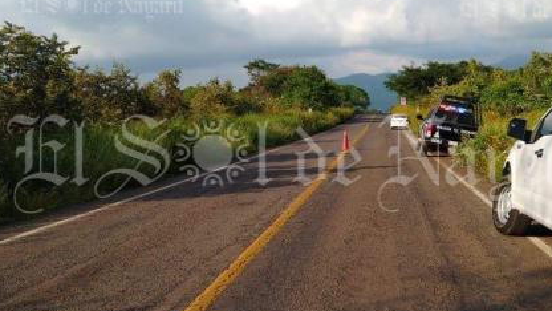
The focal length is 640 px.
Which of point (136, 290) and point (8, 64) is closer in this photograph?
point (136, 290)

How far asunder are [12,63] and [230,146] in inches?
322

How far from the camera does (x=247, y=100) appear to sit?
1843 inches

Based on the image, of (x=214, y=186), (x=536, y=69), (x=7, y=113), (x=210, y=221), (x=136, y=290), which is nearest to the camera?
(x=136, y=290)

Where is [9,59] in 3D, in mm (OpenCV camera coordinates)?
(-7341, -2652, 18029)

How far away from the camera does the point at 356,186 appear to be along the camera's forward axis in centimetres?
1342

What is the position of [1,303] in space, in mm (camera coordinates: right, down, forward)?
(-2434, 1318, 5748)

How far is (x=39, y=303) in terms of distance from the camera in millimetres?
5732

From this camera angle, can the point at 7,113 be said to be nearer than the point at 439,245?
No

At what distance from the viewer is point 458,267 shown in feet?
21.7

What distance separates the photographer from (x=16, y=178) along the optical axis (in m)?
12.5

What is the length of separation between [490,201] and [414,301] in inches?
252

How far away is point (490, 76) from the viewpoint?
47.5 metres

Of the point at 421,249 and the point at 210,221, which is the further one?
the point at 210,221

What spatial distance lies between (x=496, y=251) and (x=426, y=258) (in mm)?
940

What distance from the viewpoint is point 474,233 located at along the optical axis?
27.7 feet

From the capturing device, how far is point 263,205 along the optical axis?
1098 cm

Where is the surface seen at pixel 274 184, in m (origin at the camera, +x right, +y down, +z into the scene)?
(-0.04, 0.63, 14.11)

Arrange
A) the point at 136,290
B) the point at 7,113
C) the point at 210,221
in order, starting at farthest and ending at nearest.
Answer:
the point at 7,113 → the point at 210,221 → the point at 136,290

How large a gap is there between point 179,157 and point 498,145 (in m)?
9.05

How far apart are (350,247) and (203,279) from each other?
2.12 metres

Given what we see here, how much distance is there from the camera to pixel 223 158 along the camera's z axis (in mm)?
21567

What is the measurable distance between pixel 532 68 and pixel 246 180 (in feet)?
70.6
